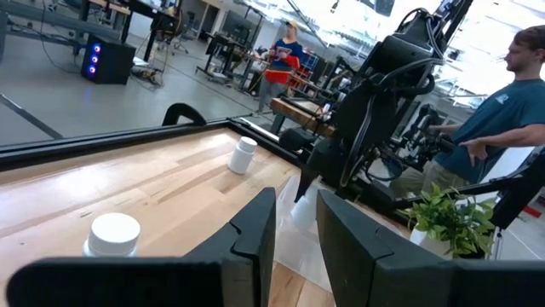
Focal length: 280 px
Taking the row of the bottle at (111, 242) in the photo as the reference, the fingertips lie above it.
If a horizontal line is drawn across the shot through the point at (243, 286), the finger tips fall above it.
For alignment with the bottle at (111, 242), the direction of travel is left.
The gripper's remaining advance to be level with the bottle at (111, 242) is 84 mm.
